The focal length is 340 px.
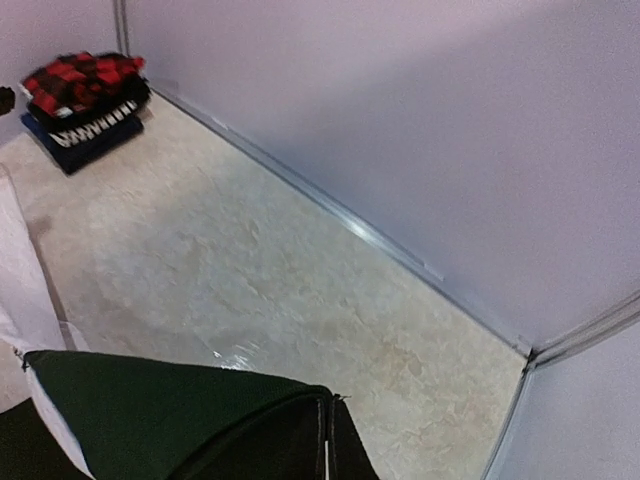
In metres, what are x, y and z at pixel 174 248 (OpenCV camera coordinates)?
(-0.225, 0.015, 0.489)

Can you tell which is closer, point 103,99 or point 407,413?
point 407,413

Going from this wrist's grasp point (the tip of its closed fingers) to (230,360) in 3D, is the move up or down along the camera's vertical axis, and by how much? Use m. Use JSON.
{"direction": "down", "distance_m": 0.107}

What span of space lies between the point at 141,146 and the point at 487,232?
63.6 centimetres

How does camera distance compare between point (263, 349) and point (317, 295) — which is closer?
point (263, 349)

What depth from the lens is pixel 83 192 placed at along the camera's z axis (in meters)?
0.505

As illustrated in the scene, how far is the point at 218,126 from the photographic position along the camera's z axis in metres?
0.672

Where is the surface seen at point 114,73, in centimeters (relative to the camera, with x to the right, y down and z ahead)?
(-38.7, -30.9, 50.5)

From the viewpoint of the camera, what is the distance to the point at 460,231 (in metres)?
0.496

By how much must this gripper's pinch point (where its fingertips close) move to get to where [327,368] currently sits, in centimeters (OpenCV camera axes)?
(0.7, 12.3, 34.7)

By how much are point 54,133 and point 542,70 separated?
2.435ft

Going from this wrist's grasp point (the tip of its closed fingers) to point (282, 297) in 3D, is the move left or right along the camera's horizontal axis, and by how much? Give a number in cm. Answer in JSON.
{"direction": "left", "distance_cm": 5.7}

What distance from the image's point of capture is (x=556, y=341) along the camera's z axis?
0.490m

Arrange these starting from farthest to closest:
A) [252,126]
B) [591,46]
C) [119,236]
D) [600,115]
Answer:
1. [252,126]
2. [119,236]
3. [600,115]
4. [591,46]

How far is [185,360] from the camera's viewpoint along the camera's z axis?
15.90 inches

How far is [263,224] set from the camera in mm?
548

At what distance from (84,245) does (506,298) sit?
0.700 meters

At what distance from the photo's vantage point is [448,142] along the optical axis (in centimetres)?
42.0

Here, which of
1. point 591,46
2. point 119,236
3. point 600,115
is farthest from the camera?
point 119,236

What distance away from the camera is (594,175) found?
1.031 ft

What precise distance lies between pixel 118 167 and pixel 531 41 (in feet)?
2.191

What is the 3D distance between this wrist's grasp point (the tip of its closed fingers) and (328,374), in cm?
36.6

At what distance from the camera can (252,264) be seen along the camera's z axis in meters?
0.505

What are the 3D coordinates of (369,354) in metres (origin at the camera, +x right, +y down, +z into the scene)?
(0.068, 0.164, 0.462)

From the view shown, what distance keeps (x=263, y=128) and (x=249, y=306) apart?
0.340 meters

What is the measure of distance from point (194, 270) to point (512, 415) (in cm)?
55.6

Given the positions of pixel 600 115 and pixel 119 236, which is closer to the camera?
pixel 600 115
